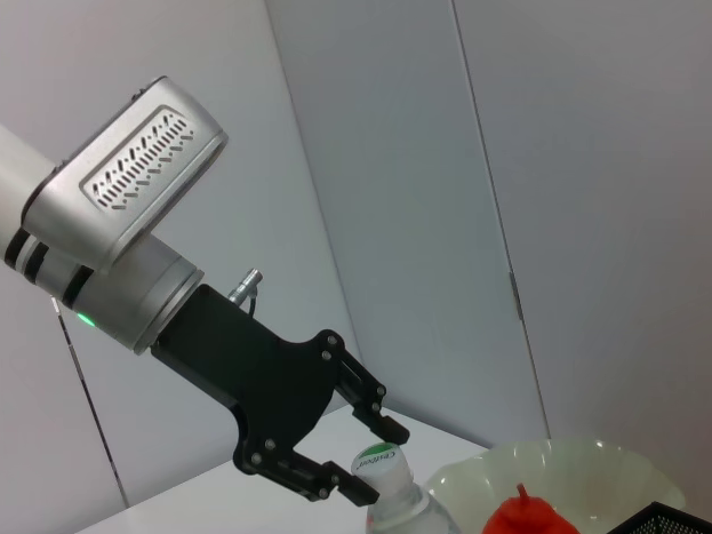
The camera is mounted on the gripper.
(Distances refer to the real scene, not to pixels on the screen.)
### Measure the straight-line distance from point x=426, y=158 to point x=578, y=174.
20.2 cm

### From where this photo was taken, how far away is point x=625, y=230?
51.5 cm

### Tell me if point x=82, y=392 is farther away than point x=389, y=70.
Yes

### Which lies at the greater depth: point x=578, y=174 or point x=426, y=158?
Point x=426, y=158

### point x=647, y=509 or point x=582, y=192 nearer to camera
Point x=647, y=509

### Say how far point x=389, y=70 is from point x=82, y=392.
52.7 cm

